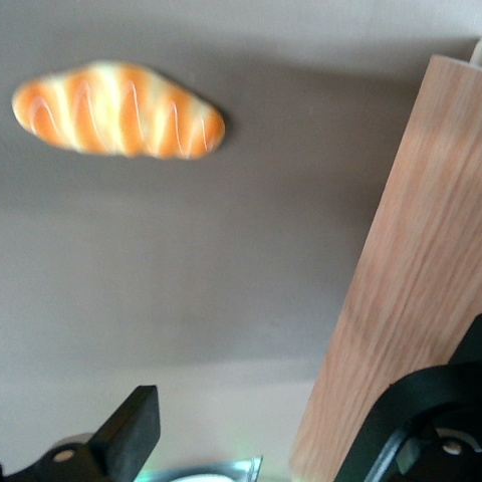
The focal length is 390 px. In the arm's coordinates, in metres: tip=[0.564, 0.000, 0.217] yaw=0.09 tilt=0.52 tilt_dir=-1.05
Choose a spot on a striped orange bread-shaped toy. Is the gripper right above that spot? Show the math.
Striped orange bread-shaped toy: at (103, 107)
Going straight down, the gripper lands at: (224, 161)
Offset right in the picture: about -0.074 m
Offset up in the picture: about 0.063 m
Picture right, in the arm's axes = (cos(yaw), sin(yaw)) = (cos(0.09), sin(0.09)) = (0.996, 0.090)
Picture up, in the arm's axes = (-sin(yaw), cos(yaw)) = (-0.090, 0.996)
Move = offset right * picture right + offset up * picture up = -0.074 * (0.996, 0.090) + 0.063 * (-0.090, 0.996) = (-0.079, 0.056) m
Goal = tip + move = (0.564, 0.000) + (-0.079, 0.056) = (0.485, 0.056) m
Length of the move = sqrt((-0.079)^2 + 0.056^2) = 0.097 m
Lined up (within 0.02 m)? 0.097 >= 0.02, so no
